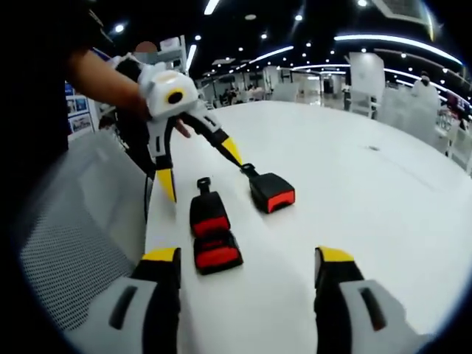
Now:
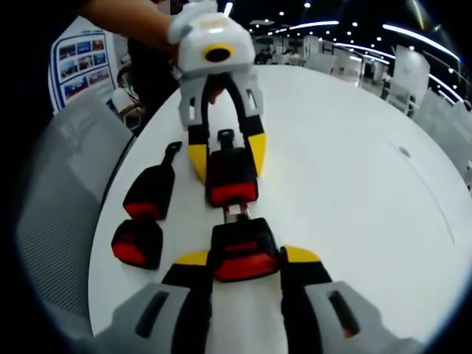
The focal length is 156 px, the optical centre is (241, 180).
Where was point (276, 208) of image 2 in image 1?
[303, 203]
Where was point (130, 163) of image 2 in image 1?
[159, 200]
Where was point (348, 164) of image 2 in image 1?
[334, 168]
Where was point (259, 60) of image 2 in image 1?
[224, 100]
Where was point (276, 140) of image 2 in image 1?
[280, 165]
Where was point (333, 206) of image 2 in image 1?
[336, 193]
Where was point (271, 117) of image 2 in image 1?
[268, 149]
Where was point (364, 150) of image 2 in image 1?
[342, 156]
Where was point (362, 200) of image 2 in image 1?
[351, 185]
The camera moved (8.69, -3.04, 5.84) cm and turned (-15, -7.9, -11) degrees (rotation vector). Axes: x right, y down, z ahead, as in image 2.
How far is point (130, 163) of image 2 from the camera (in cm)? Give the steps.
In image 1: (159, 200)
Lens distortion: too large to triangulate
Depth: about 23.9 cm
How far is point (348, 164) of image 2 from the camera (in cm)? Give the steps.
In image 1: (334, 168)
Lens distortion: too large to triangulate
Depth: about 19.1 cm
